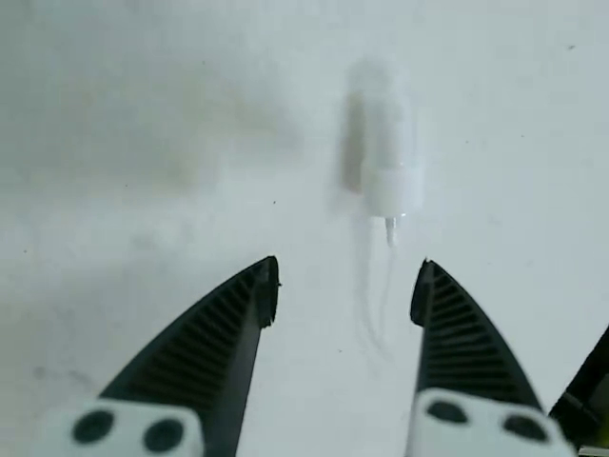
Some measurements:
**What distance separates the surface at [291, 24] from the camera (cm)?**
It's roughly 16.0 cm from the lens.

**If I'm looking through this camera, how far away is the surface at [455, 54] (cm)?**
Maybe 18.8 cm.

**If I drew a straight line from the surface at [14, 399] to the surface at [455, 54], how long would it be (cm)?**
About 23.4 cm, straight-line.

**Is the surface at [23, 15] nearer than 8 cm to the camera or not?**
No.

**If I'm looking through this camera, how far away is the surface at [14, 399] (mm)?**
The depth is 173 mm.

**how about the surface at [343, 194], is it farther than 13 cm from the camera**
Yes.

